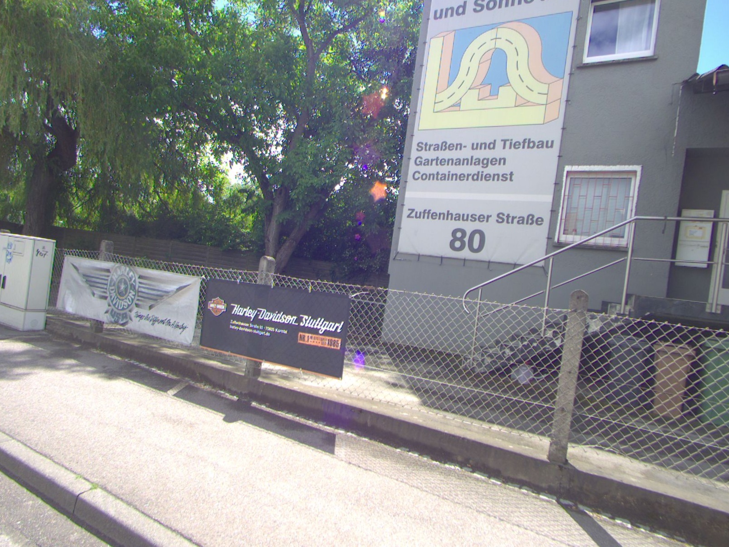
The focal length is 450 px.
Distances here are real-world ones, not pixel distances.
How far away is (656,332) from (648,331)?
120 millimetres

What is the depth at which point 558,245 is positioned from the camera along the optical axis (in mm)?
8366

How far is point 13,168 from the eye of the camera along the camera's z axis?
55.5 feet

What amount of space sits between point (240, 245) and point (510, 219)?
11654 millimetres

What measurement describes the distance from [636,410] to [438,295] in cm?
417

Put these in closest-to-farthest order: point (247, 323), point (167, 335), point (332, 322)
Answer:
point (332, 322), point (247, 323), point (167, 335)

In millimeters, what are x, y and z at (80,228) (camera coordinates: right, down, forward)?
(-13055, -1999, 20321)

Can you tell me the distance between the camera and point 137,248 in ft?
62.5

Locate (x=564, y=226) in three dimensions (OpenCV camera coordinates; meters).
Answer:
(3.73, -0.83, 8.55)

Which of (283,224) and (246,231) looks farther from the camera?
(246,231)

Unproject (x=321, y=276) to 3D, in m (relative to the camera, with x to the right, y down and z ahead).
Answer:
(-1.66, 0.10, 17.31)

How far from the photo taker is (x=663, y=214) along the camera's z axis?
25.3ft

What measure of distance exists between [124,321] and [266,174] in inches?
459

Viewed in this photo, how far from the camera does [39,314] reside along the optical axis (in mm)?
6682

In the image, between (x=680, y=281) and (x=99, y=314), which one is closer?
(x=99, y=314)

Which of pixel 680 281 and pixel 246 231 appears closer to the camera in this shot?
pixel 680 281

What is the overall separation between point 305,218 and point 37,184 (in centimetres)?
1139

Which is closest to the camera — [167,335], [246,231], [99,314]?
[167,335]

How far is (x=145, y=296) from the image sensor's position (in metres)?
5.74

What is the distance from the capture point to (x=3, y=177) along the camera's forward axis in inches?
669

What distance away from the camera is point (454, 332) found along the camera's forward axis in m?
9.18

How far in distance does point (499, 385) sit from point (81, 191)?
22.3 m

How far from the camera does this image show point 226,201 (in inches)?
835
